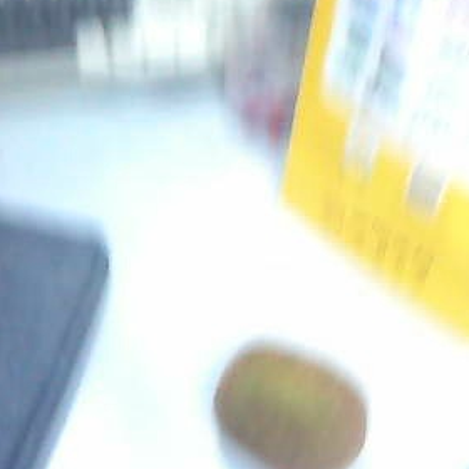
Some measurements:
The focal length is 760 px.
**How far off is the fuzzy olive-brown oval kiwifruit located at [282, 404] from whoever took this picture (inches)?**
about 12.8 inches

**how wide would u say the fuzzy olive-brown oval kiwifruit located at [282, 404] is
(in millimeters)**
about 47 millimeters

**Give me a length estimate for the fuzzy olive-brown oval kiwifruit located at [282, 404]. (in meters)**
about 0.068 meters

